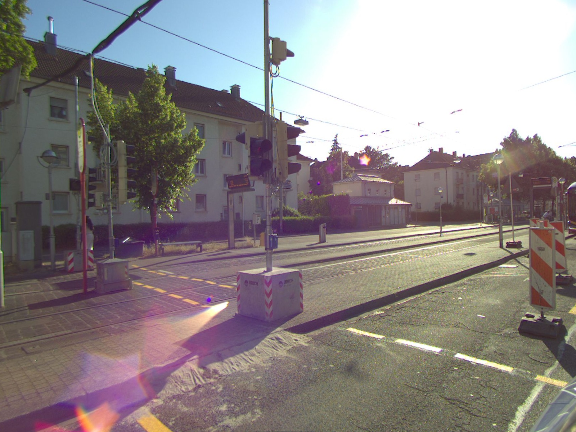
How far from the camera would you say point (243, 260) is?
1334cm

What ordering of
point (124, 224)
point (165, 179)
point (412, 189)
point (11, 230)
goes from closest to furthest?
1. point (11, 230)
2. point (165, 179)
3. point (124, 224)
4. point (412, 189)

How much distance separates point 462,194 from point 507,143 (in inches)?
483

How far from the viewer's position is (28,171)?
2146 centimetres

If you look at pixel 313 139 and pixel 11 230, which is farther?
pixel 313 139

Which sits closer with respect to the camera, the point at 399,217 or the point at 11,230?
the point at 11,230

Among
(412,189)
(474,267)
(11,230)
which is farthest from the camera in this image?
(412,189)

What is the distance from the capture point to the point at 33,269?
35.9 feet

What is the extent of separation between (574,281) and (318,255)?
723cm

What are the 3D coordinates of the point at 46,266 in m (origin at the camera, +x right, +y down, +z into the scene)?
(-7.64, 1.54, 11.26)

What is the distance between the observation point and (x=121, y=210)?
25.3 m

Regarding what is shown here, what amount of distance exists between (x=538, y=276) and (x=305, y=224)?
956 inches

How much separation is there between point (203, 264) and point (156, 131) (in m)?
6.12

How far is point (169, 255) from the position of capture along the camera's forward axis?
556 inches

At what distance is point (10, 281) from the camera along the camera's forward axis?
31.3 ft

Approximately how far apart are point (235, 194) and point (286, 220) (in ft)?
19.1

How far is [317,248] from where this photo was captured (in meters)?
16.8

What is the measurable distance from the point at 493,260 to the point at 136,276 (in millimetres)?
10273

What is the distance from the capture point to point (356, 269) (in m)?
10.1

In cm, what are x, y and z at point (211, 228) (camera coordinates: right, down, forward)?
(-554, 86, 2588)

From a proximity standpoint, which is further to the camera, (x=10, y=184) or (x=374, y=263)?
(x=10, y=184)

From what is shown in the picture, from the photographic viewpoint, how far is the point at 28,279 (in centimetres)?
974

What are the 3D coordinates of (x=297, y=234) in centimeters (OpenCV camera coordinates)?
(80, 142, 2932)
